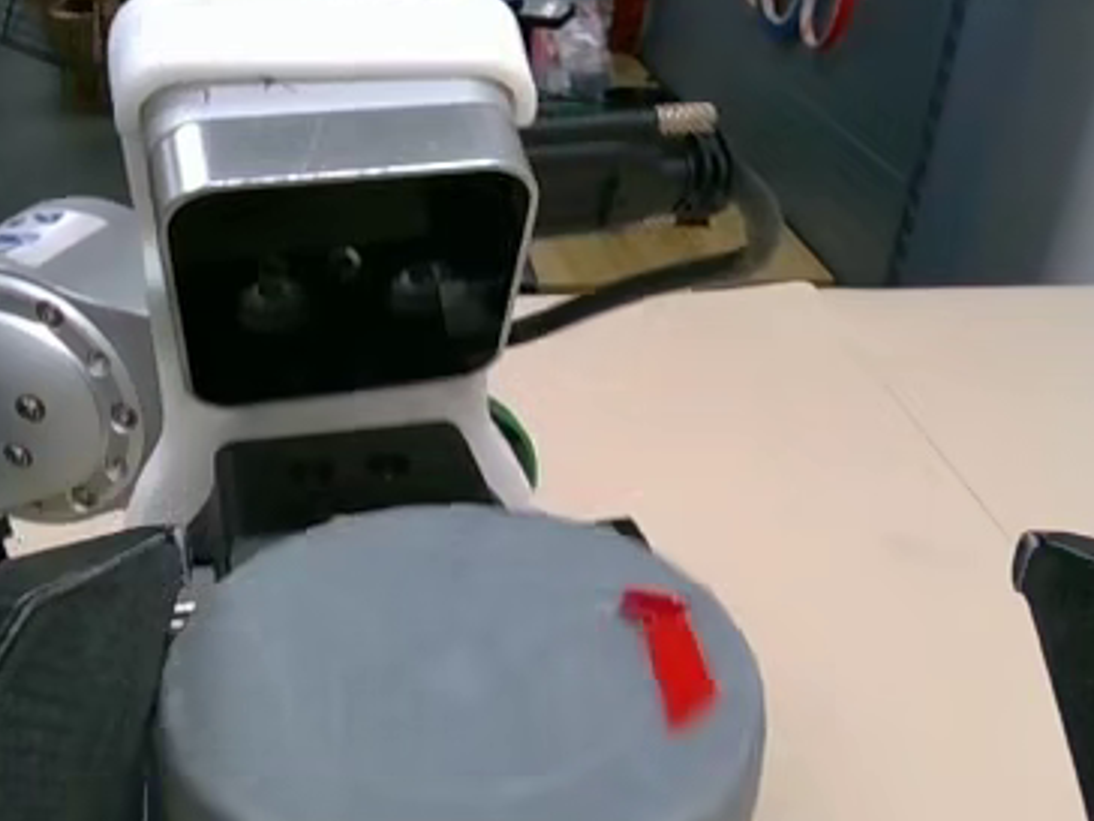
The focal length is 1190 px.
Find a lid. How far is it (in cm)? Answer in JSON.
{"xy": [437, 774], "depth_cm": 8.0}
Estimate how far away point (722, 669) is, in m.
0.09
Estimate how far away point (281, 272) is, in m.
0.13
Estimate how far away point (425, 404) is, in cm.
16.3
